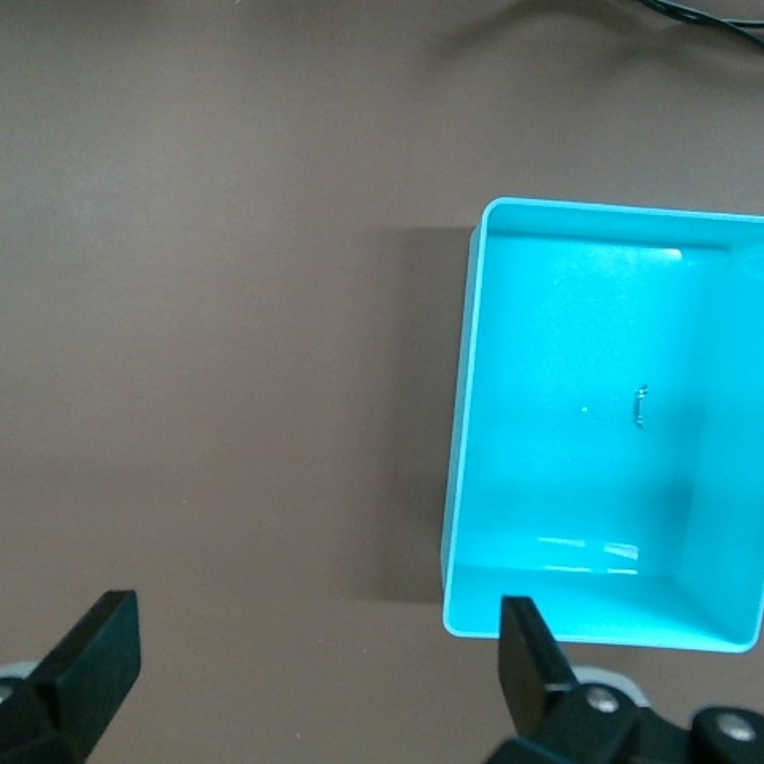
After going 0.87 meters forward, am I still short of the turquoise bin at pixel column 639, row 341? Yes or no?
no
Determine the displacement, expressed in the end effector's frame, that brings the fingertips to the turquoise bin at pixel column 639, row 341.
24.9 centimeters to the right, 5.4 centimeters up, 36.8 centimeters forward
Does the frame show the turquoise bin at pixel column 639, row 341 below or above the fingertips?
above
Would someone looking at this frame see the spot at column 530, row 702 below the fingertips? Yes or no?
yes
